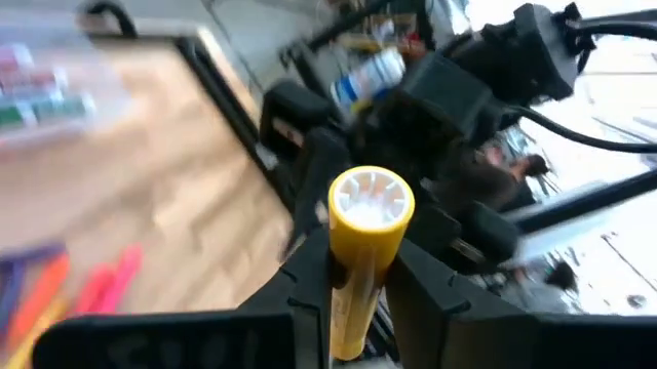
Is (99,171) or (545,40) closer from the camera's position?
(545,40)

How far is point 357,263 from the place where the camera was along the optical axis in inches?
3.20

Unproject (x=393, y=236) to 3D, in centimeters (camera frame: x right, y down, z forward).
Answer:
(1.4, 1.1, 7.4)

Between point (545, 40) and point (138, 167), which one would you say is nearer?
point (545, 40)

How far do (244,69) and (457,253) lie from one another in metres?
2.894

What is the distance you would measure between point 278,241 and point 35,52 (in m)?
0.491

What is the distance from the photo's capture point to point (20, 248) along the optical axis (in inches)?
13.15

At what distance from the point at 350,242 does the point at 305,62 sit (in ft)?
3.420

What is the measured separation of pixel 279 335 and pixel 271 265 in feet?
2.138

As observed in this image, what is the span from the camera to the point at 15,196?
349 mm

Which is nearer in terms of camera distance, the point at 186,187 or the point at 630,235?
the point at 186,187

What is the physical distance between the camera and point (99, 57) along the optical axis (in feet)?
1.702

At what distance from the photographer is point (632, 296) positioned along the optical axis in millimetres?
3619

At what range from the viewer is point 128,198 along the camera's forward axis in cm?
45.9

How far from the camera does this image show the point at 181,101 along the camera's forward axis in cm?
64.2

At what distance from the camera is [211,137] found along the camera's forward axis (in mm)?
675

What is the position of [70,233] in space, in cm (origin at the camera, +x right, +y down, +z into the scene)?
(-30.0, 5.3, 37.8)

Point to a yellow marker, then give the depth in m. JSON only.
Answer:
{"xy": [361, 246], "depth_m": 0.076}
